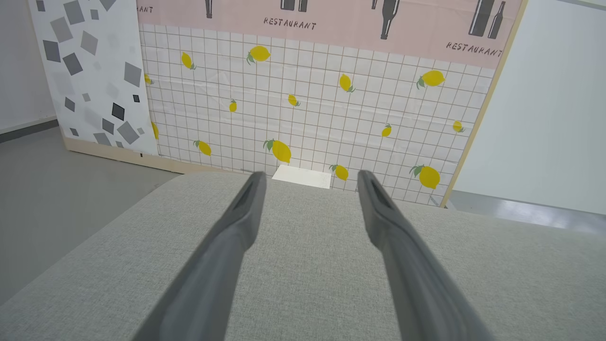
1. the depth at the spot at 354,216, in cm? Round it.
35
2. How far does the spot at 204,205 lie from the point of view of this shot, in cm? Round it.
35
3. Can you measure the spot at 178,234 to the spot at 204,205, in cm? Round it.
7
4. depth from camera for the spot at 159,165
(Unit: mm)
1077
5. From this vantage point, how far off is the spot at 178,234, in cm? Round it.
29
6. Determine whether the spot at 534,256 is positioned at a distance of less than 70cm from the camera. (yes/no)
Yes.
